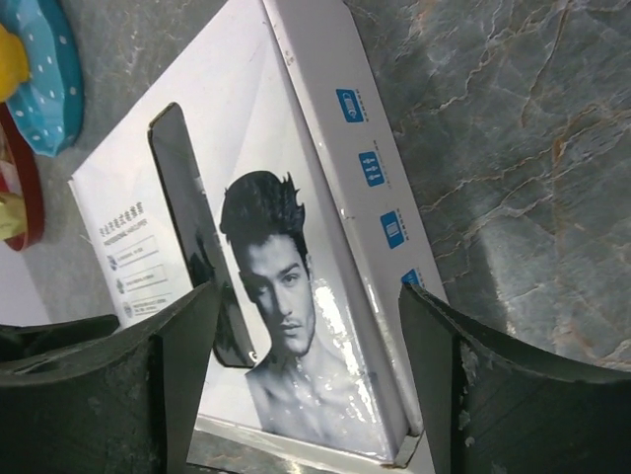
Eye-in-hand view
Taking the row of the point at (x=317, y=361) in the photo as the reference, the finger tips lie above it.
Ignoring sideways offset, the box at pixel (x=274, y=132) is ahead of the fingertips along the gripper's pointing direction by 0.062 m.
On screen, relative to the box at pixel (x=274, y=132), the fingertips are lower.
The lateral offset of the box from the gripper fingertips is 0.015 m to the left.
